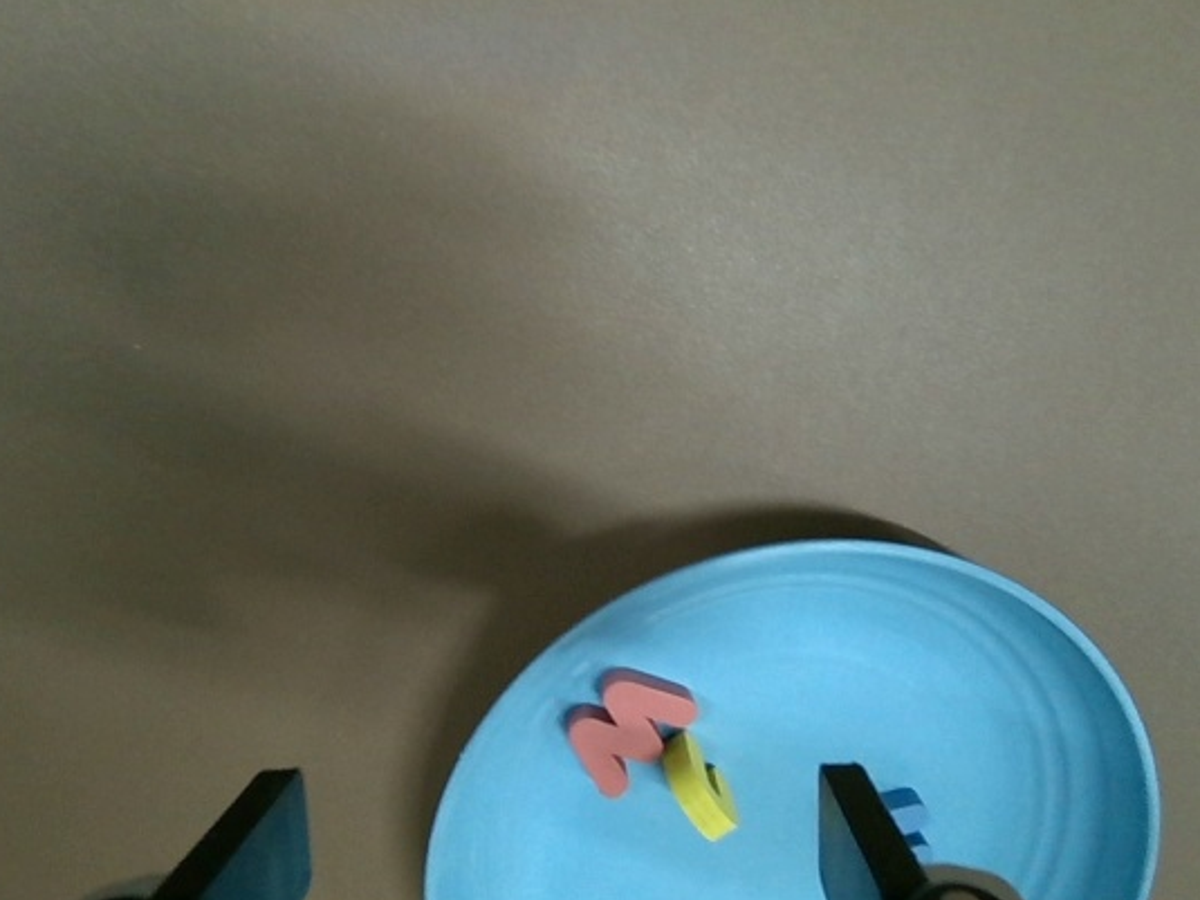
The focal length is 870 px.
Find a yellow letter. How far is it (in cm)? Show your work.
Location: (696, 786)
Opposite edges: (668, 741), (729, 833)
Apparent size = √((729 − 668)² + (833 − 741)²) = 110 px
True size ≈ 2.7 cm
Distance = focal length × true size / apparent size = 870 × 2.7 / 110 = 21.4 cm
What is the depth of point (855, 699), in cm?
23.6
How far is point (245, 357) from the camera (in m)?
0.203
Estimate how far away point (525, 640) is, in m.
0.228
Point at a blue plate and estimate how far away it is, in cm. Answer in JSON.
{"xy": [976, 685], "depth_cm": 23.7}
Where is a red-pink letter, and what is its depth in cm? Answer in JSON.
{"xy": [629, 730], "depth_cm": 22.5}
